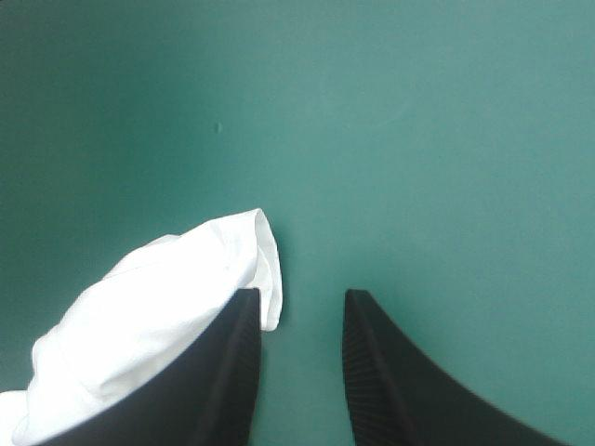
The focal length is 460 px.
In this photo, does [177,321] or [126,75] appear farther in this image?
[126,75]

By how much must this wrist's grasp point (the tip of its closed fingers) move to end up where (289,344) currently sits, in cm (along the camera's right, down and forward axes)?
(-0.6, 5.5, 16.0)

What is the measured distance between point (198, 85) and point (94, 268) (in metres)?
0.146

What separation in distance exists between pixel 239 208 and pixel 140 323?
0.099 meters

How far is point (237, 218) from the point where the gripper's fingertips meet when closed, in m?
0.147

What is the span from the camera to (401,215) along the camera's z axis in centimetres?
28.6

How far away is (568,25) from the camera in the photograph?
0.292 meters

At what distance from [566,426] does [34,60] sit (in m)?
0.429

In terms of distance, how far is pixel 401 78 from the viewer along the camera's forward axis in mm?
304

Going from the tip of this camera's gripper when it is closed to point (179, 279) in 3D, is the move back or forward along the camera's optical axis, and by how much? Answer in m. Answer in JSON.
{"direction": "forward", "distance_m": 0.124}

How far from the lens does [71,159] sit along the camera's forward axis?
33.4 centimetres

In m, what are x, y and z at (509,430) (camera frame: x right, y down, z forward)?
(0.029, 0.031, 0.063)

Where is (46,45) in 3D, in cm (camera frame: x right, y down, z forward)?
(-19.3, -12.1, 35.8)

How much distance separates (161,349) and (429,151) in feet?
0.642

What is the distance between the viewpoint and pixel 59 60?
13.88 inches

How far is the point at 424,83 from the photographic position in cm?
30.1

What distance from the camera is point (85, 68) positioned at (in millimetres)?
347

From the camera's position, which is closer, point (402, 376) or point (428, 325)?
point (402, 376)

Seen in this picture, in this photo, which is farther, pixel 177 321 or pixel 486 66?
pixel 486 66

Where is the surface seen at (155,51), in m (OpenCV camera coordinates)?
(-0.104, -0.111, 0.340)

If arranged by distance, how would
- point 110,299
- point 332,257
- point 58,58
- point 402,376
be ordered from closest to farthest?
point 402,376 < point 110,299 < point 332,257 < point 58,58

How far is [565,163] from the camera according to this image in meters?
0.276

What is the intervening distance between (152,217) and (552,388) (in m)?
0.262

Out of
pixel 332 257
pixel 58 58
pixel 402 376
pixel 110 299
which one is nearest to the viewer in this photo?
pixel 402 376

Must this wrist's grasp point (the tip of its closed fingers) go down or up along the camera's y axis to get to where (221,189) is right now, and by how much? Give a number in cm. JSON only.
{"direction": "up", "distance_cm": 4.1}

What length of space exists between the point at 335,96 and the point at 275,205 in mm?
84

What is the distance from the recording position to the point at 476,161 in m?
0.285
